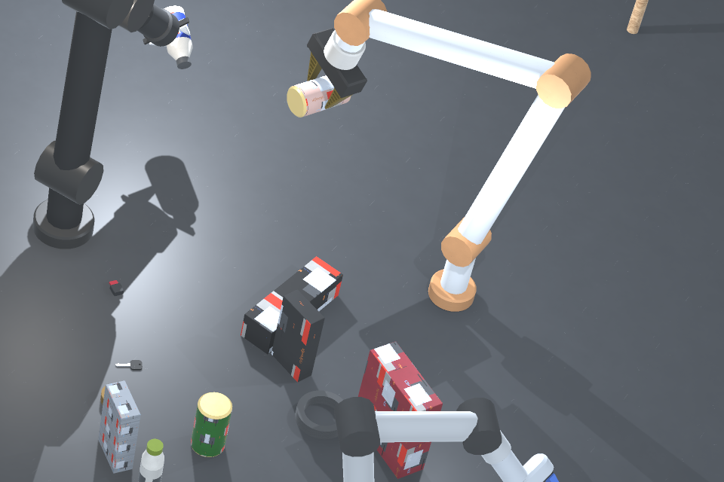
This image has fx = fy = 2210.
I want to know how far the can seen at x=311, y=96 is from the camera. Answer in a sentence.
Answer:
It's roughly 4.5 m from the lens.
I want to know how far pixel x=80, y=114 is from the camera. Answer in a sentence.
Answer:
It's roughly 4.3 m from the lens.
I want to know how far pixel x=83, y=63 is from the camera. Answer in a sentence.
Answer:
It's roughly 4.3 m from the lens.
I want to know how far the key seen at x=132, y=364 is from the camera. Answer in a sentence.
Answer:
It's roughly 4.4 m from the lens.
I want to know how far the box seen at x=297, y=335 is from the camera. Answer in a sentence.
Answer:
It's roughly 4.3 m from the lens.
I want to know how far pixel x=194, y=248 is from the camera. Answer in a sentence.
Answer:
It's roughly 4.6 m from the lens.
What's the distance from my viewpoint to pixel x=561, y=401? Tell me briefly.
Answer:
About 4.5 m.
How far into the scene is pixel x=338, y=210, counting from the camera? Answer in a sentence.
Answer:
Its depth is about 4.8 m.
